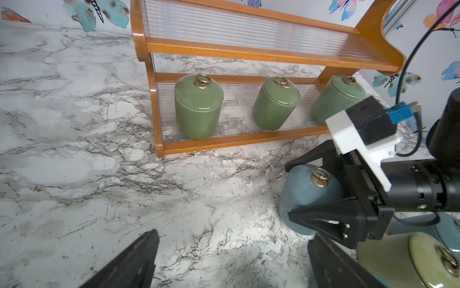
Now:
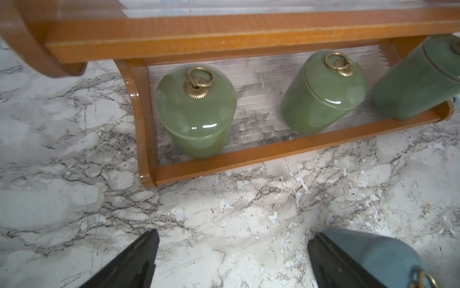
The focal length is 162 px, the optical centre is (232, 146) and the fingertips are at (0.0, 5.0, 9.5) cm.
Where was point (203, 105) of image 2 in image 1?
[203, 95]
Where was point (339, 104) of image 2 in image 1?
[286, 104]
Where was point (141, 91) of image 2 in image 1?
[156, 90]
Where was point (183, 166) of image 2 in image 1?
[185, 143]
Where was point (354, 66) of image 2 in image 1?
[290, 83]
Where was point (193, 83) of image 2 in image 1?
[199, 79]
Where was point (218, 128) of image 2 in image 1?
[211, 108]
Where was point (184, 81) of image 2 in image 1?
[193, 80]
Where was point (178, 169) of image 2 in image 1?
[181, 144]
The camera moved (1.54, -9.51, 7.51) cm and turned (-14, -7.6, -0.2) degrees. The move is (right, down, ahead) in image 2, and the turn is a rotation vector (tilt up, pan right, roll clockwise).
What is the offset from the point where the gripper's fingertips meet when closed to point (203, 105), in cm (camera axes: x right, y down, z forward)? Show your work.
In image 1: (203, 95)
Lens distortion: small
With the camera's turn undone = (203, 95) rotated by (14, 7.6, 0.2) degrees = (223, 48)
Shift in y = 48 - 105 = -57 px
Pixels from centre = 48 - 146 = -98 px
Depth = (focal length · move down - pixels from centre · move ahead) / shift = (162 · (-9.51) - (-98) · 7.51) / (-57) = (-1540.62 - (-735.98)) / (-57) = -804.64 / (-57) = 14.1 cm
Right of the camera ≈ -2.5 cm
Down from the camera ≈ -3.3 cm
From the fingertips = (right, down, depth) - fingertips = (-2.5, -3.3, 14.1) - (0.0, 5.0, 9.5) = (-2.5, -8.3, 4.6) cm
Between the fingers? no
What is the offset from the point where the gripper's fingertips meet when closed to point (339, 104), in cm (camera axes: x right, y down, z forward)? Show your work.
In image 1: (286, 104)
Lens distortion: small
With the camera's turn undone = (286, 104) rotated by (14, 7.6, 0.2) degrees = (319, 54)
Shift in y = 54 - 104 = -50 px
Pixels from centre = 54 - 146 = -92 px
Depth = (focal length · move down - pixels from centre · move ahead) / shift = (162 · (-9.51) - (-92) · 7.51) / (-50) = (-1540.62 - (-690.92)) / (-50) = -849.7 / (-50) = 17.0 cm
Right of the camera ≈ 11.2 cm
Down from the camera ≈ -4.1 cm
From the fingertips = (right, down, depth) - fingertips = (11.2, -4.1, 17.0) - (0.0, 5.0, 9.5) = (11.2, -9.1, 7.5) cm
Between the fingers? no
